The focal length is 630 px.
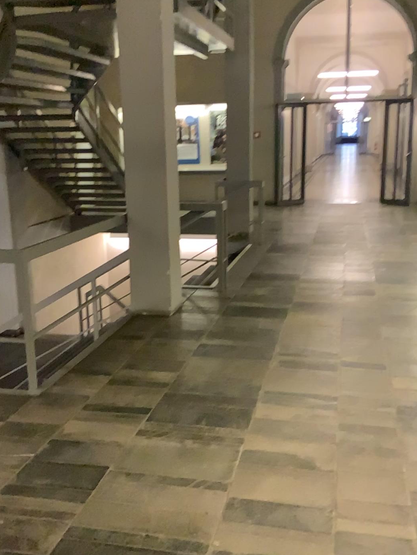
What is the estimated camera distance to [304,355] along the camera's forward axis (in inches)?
174

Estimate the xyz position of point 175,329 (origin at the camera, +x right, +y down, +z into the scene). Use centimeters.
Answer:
(-26, 41, 492)

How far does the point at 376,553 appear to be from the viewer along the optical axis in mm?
2360

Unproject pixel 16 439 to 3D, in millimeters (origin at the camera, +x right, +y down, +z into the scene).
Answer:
(-1001, 851, 3285)

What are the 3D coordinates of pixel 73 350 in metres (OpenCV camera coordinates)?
(-0.98, 0.53, 4.58)

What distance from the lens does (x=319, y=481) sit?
9.39ft

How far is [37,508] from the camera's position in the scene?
2.65m

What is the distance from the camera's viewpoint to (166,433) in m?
3.34

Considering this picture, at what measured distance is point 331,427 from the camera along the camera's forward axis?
339 cm

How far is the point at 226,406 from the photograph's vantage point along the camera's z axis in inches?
145

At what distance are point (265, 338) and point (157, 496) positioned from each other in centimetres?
216

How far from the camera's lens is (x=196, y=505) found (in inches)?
105

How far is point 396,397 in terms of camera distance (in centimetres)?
375
